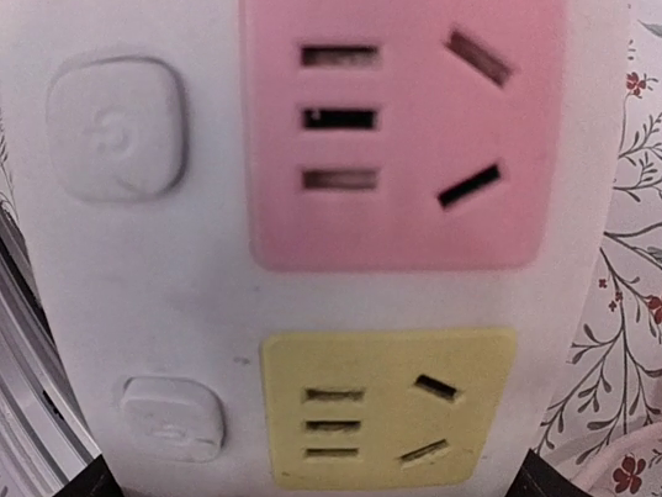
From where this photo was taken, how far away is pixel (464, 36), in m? Approx. 0.037 m
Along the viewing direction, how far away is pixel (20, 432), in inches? Approx. 7.5 in
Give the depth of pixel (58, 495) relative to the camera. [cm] Approx. 5.7 cm
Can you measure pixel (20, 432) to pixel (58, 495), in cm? Approx. 20.3 cm
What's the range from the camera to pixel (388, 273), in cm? Approx. 4.7 cm
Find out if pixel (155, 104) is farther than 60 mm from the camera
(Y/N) N
